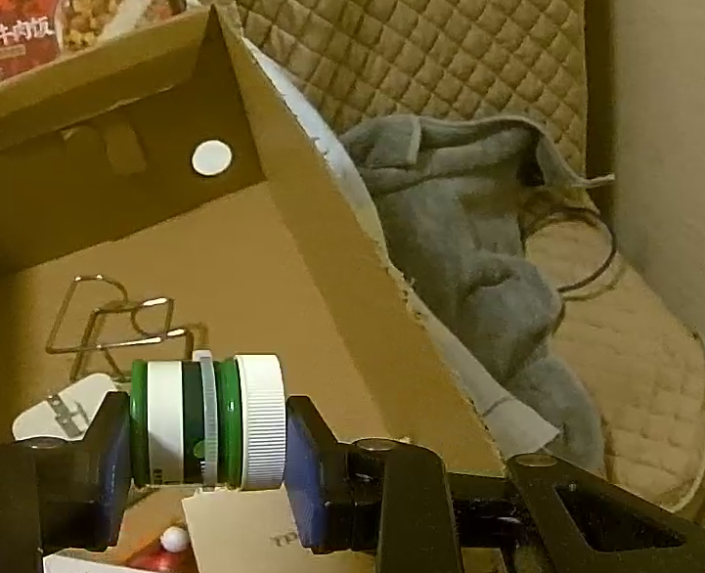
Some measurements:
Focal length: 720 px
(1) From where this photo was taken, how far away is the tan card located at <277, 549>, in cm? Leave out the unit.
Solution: 25.6
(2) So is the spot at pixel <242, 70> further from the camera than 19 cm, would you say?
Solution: Yes.
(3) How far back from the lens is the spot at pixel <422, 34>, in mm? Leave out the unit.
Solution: 725
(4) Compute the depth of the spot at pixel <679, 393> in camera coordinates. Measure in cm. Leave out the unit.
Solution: 70.5
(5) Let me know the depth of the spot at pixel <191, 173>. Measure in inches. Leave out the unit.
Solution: 17.8
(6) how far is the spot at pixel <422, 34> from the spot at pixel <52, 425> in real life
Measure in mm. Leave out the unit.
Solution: 561
